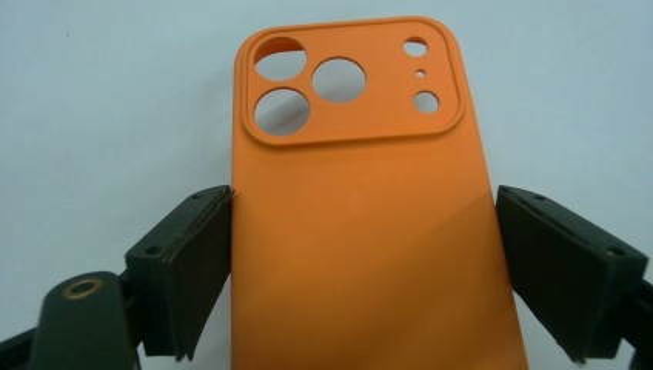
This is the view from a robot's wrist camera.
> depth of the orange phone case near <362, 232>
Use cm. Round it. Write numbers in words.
Eight centimetres
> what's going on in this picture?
a gripper's two dark jaws are on either side of an orange phone case, over a plain pale surface.
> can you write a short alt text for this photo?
an orange phone case between two black gripper jaws against a pale background.
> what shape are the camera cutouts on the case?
round
